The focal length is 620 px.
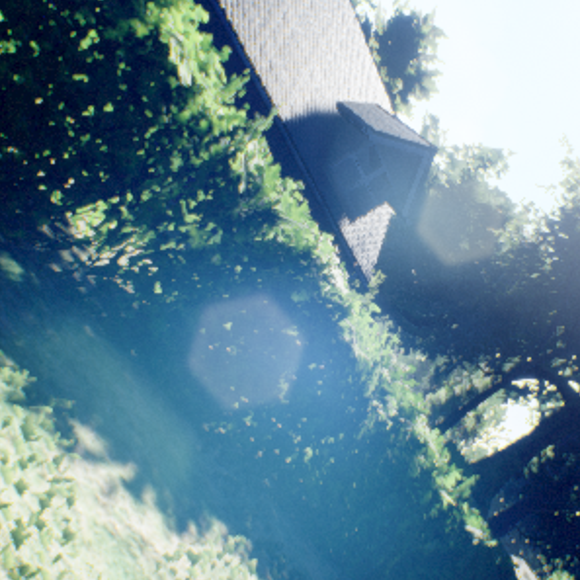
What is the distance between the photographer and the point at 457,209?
204 feet

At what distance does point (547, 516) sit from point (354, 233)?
4098 cm

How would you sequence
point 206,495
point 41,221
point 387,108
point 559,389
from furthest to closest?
point 559,389 > point 387,108 > point 206,495 > point 41,221

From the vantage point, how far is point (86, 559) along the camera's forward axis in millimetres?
4153

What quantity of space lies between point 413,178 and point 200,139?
12.8m

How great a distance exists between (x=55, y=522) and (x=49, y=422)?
628 millimetres

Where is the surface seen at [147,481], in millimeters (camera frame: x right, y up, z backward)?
(-1112, -1545, -5288)

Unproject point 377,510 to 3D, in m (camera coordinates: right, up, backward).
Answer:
(1.37, -3.32, -9.38)

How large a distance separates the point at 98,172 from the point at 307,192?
39.9 feet

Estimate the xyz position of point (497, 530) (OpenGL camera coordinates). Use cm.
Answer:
(962, -1103, -2793)

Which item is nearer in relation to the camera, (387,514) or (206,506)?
(206,506)

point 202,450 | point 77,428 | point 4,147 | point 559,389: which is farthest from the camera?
point 559,389

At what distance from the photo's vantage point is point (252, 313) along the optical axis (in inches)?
275

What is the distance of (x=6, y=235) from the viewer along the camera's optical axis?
18.1ft

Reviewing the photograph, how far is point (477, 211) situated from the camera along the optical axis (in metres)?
61.8

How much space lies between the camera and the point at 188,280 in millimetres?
6461

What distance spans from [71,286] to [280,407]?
3267 mm

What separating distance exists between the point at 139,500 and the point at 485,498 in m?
40.9

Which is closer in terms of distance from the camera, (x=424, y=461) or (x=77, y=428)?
(x=77, y=428)

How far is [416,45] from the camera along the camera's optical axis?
5137 centimetres

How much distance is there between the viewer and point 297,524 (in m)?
9.07

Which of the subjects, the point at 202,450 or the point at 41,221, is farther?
the point at 202,450

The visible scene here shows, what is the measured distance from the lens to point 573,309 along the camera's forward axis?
43.5 m
